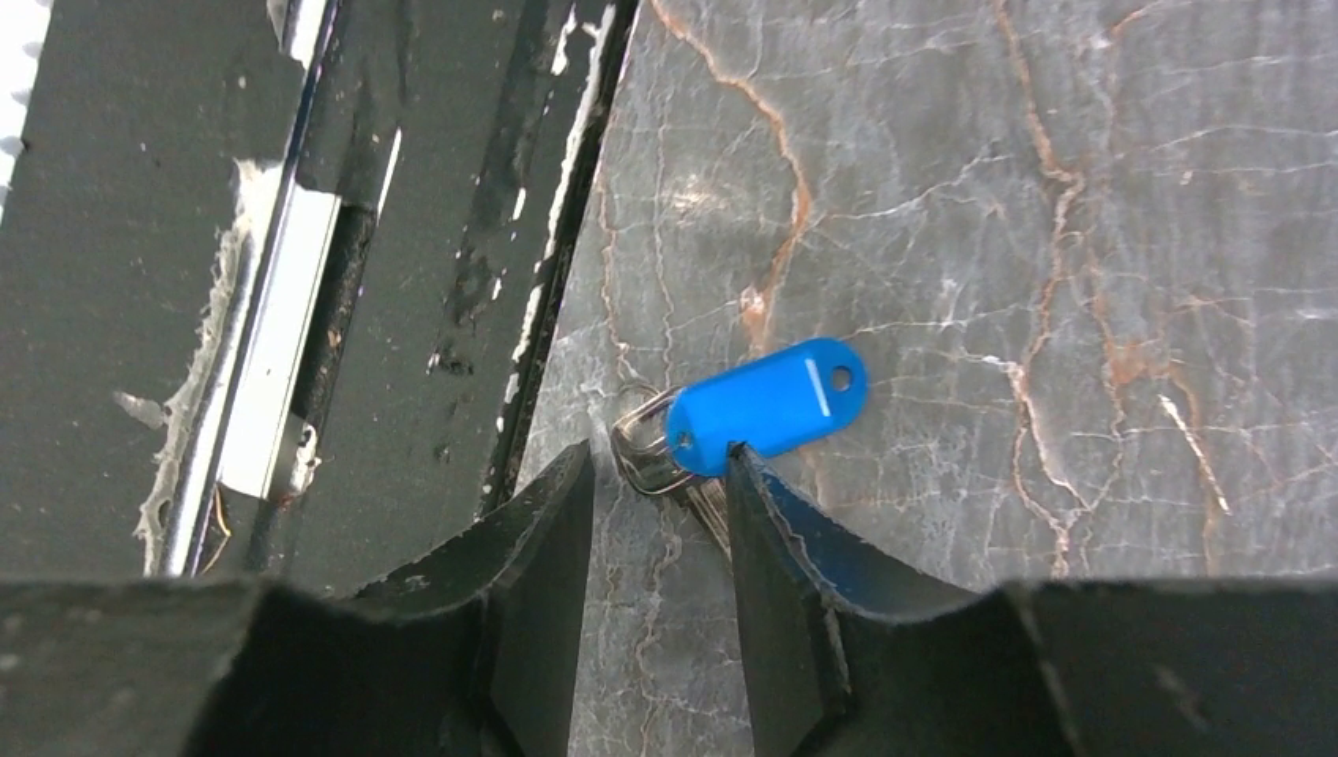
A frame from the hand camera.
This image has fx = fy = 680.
Next: overall length of the blue-capped key. Measure in millimetres.
Answer:
48 mm.
